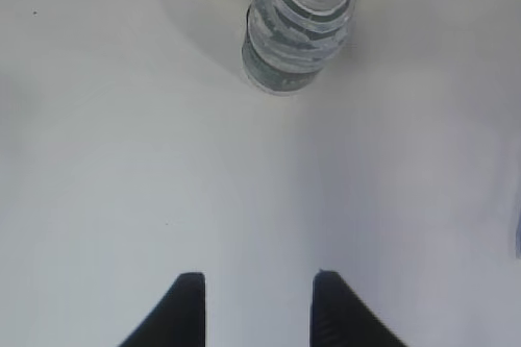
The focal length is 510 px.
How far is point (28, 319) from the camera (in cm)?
37.8
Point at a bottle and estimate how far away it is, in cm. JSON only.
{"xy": [302, 8], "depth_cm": 25.3}
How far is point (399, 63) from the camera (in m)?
0.41
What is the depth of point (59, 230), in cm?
38.2
